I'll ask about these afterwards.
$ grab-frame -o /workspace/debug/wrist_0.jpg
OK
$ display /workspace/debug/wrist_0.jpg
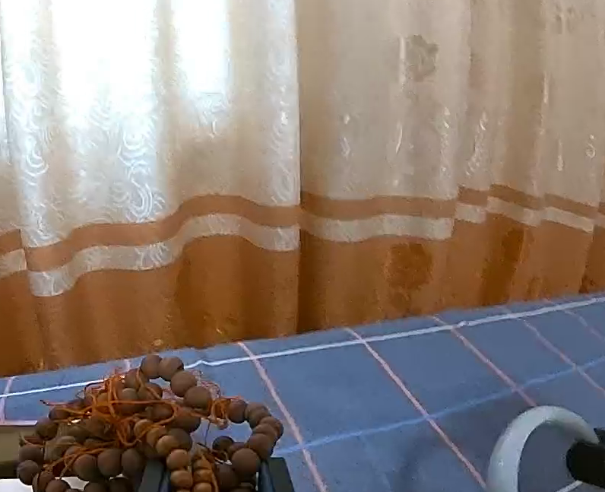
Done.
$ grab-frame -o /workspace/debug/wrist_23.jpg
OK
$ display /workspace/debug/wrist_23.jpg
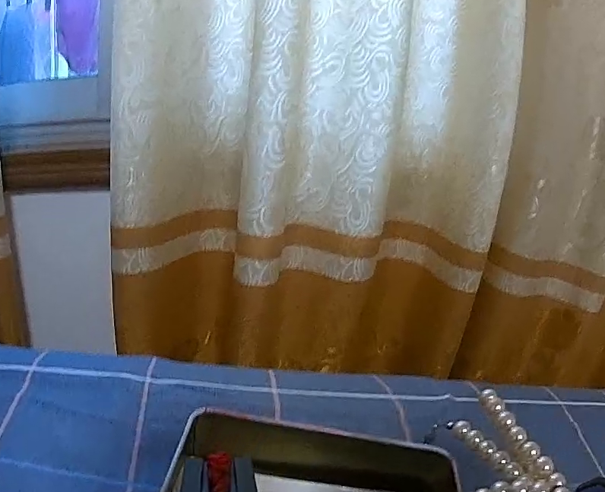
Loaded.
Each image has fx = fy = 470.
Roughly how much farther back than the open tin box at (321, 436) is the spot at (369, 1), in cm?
29.8 centimeters
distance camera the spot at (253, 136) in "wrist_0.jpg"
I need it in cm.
65.4 centimeters
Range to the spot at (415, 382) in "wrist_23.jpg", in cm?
36.4 centimeters
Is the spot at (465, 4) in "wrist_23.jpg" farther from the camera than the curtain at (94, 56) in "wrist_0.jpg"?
yes
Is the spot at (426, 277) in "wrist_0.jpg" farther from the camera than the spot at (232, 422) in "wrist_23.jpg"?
yes
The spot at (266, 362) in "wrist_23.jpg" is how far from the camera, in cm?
67.7 centimeters
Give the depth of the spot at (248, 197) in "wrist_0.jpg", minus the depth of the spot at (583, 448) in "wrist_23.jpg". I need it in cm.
37.9 centimeters
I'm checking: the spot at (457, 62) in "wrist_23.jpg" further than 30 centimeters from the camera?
yes
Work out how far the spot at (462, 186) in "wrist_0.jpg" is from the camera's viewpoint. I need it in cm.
87.2 centimeters
